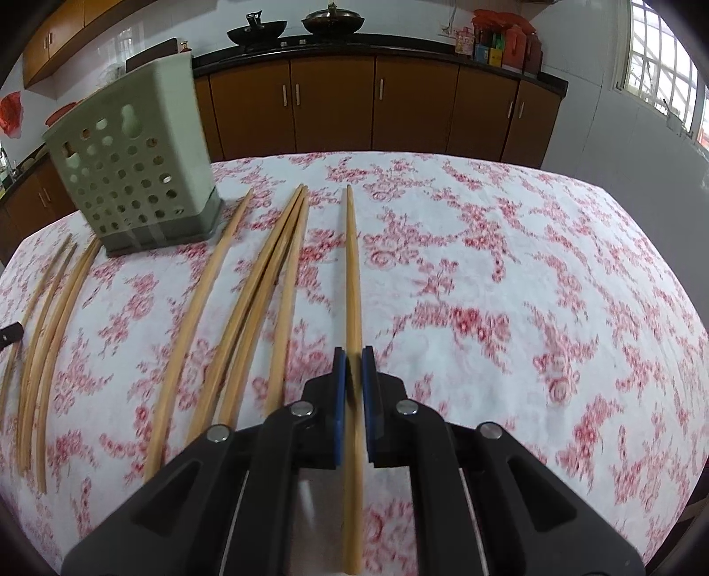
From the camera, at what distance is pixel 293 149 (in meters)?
1.203

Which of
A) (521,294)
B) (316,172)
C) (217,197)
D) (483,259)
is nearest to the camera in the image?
(521,294)

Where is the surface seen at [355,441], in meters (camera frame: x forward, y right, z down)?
(0.105, 0.001, 0.066)

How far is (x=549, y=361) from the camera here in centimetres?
12.8

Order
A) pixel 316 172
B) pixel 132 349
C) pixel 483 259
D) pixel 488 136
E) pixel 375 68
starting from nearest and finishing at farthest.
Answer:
pixel 132 349 → pixel 483 259 → pixel 316 172 → pixel 375 68 → pixel 488 136

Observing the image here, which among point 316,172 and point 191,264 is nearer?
point 191,264

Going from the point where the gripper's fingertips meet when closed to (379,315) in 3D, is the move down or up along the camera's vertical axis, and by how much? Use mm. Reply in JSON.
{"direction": "up", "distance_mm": 22}

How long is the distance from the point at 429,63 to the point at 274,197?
125.3cm

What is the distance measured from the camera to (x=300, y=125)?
1.109 m

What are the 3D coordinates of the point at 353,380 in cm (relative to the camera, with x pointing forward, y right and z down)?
(12.0, 0.0, 4.2)

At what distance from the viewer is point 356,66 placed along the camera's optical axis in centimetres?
90.7

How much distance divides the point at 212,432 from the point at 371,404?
0.167 feet

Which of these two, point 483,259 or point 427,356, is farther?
point 483,259

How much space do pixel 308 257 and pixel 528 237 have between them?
18.9 centimetres

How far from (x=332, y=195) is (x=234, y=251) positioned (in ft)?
0.323

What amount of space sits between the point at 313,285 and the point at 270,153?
1.295m

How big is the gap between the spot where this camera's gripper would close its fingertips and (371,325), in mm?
25

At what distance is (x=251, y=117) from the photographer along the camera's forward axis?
102.7 cm

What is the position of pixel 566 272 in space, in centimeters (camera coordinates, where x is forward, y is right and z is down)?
(17.8, 18.1, -1.4)

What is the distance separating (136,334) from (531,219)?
1.126ft

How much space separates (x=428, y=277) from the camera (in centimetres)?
16.9

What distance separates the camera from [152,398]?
10.9 cm

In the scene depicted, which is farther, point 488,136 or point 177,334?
point 488,136

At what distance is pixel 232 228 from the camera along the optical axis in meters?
0.189

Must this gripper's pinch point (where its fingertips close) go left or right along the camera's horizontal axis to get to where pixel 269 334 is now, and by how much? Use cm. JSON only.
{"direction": "left", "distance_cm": 4.6}

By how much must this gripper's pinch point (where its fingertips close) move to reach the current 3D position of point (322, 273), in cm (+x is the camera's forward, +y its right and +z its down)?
(4.0, -2.0, -4.6)

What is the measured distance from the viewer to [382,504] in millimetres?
88
